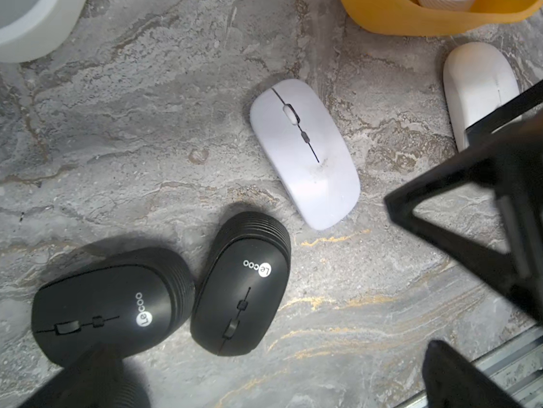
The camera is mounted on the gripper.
Operator: Estimate how far from the lens the yellow storage box at pixel (393, 7) is.
Options: 0.099 m | 0.209 m
Robot: 0.209 m
Operator: camera to pixel (167, 201) distance pls
Options: 0.120 m | 0.032 m | 0.233 m | 0.062 m
Robot: 0.233 m
Operator: How far is pixel (350, 234) from me, looking through this camera?
Options: 0.277 m | 0.550 m
Robot: 0.277 m
Operator: How far back is pixel (516, 43) relative to pixel (29, 99), as seen by the camera?
Options: 0.104 m | 0.055 m
Robot: 0.104 m
Operator: How long would a straight line from pixel (167, 201) to the yellow storage box at pixel (393, 7) be?
Options: 0.115 m | 0.198 m
Robot: 0.198 m
